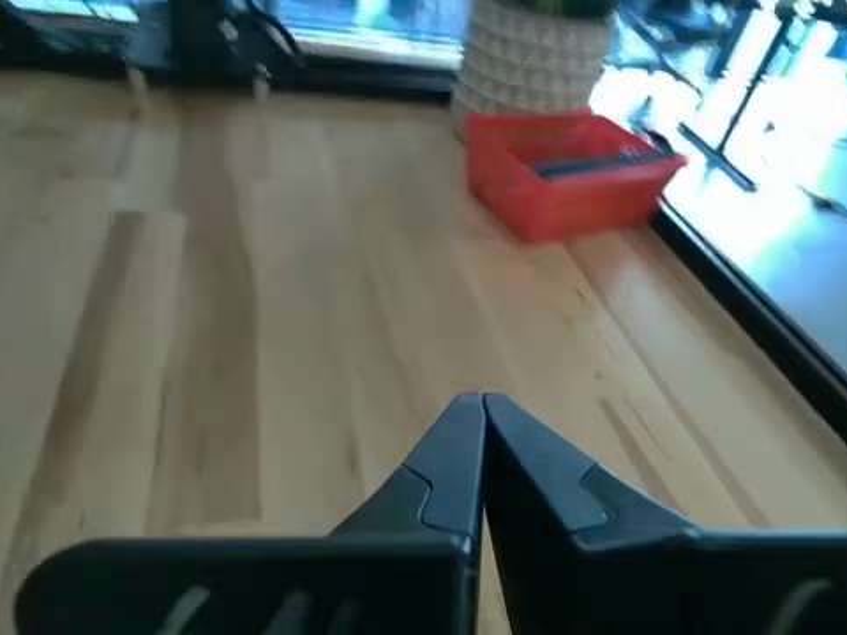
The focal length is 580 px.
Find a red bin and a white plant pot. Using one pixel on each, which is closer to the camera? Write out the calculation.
Red bin: at (581, 203), depth ~ 42.4 cm
White plant pot: at (533, 59), depth ~ 46.7 cm
Depths: 42.4 < 46.7
Closer: red bin
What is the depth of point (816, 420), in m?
0.335
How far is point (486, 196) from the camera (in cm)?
45.5
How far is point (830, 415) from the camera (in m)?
0.335
